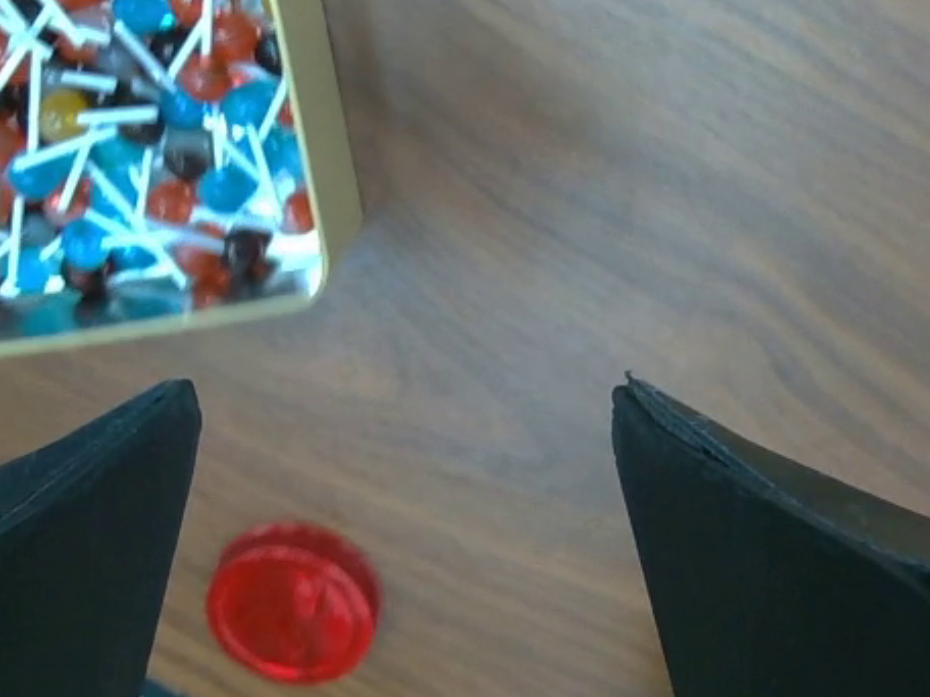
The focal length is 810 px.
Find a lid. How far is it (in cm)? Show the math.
Location: (294, 602)
Endpoints: (213, 583), (376, 623)
Apparent span = √((376 - 213)² + (623 - 583)²) = 168 px
Physical span ≈ 6.0 cm
Distance = focal length · physical span / apparent span = 810 · 6.0 / 168 = 28.9 cm
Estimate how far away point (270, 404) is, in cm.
27.3
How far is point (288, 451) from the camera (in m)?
0.28
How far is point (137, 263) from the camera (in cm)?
24.4
